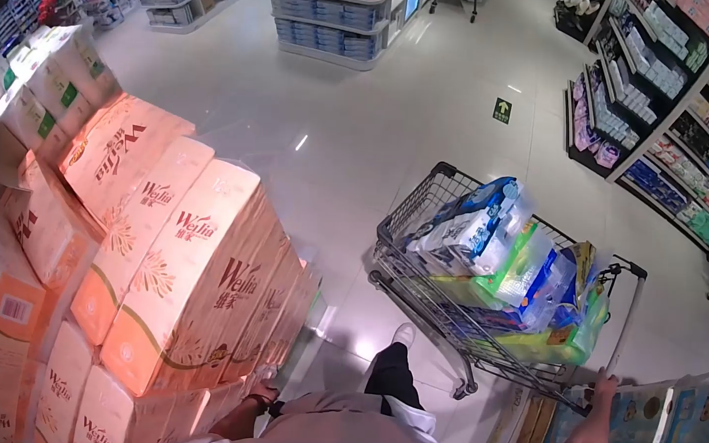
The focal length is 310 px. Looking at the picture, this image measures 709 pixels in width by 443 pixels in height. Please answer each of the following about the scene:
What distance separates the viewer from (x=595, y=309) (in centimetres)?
57.8

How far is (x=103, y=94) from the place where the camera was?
473 millimetres

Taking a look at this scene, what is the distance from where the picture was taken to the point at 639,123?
1315 millimetres

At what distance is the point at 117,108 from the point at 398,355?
1.337 meters

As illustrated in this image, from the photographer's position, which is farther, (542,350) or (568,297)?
(542,350)

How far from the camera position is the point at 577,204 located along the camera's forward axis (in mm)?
1761

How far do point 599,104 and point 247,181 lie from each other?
93.79 inches

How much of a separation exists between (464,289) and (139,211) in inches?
26.34

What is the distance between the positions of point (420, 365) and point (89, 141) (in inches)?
62.71

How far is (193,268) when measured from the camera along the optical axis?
32.9cm

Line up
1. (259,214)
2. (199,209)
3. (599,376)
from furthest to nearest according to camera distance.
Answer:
(599,376)
(259,214)
(199,209)

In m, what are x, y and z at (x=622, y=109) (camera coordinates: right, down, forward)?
(1.810, -0.733, 1.369)

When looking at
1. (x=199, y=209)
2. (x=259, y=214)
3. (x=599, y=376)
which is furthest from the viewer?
(x=599, y=376)

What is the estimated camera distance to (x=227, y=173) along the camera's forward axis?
15.02 inches

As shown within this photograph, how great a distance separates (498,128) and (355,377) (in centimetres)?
191.2

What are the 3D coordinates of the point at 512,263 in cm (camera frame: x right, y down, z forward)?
(35.2, 9.8, 62.0)

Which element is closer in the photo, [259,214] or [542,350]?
[259,214]

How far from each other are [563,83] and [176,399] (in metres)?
3.339

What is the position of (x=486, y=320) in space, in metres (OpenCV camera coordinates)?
(0.352, 0.269, 0.740)

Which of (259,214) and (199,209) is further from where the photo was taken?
(259,214)

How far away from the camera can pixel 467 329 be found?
0.870 metres

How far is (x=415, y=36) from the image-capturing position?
93.71 inches

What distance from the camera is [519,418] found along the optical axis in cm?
111.4
